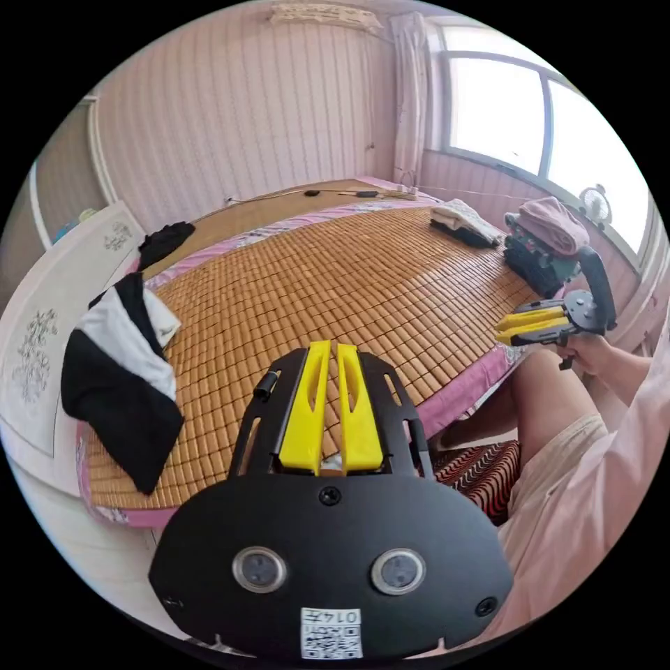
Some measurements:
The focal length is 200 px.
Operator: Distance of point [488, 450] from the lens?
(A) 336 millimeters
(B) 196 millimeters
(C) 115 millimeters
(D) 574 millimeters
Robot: A
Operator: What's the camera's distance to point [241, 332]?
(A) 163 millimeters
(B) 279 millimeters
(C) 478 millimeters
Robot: C
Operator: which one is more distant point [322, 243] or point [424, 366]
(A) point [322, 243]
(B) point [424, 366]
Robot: A
